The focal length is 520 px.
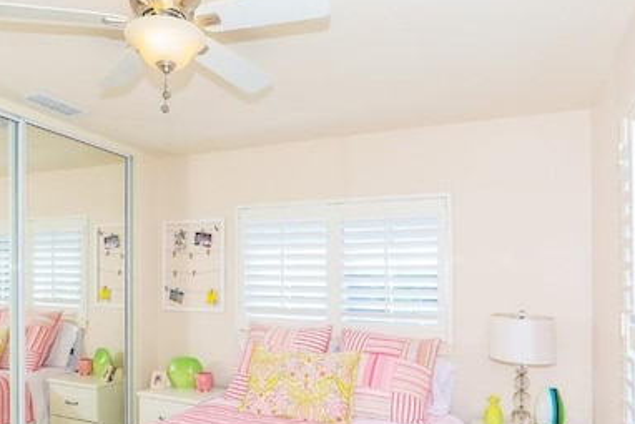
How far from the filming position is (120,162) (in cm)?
371

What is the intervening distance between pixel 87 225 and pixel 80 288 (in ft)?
1.38

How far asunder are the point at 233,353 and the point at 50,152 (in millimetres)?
1806

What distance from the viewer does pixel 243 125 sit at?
3.24 metres

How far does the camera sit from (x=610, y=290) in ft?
7.69

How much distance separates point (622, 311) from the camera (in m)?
2.02

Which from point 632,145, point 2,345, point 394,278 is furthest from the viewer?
point 394,278

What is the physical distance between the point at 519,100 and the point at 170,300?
8.85ft

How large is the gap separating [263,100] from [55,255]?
155cm

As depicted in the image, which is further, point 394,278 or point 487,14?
point 394,278

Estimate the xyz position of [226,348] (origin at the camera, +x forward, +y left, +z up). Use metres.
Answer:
(3.66, 0.67, -1.00)

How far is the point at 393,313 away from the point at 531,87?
4.79ft

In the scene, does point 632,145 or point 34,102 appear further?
point 34,102

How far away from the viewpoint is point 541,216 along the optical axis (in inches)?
120

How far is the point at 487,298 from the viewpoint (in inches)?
122

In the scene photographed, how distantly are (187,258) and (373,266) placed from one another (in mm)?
1457

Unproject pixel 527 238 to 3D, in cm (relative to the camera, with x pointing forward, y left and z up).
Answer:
(306, -119, -17)

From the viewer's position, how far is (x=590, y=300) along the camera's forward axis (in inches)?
114

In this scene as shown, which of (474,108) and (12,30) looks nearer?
(12,30)

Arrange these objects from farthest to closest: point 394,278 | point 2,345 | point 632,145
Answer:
point 394,278
point 2,345
point 632,145

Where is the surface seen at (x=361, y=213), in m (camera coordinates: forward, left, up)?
(3.39, -0.27, -0.02)

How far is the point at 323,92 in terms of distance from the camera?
2.70m

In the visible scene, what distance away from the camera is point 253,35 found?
2.08m
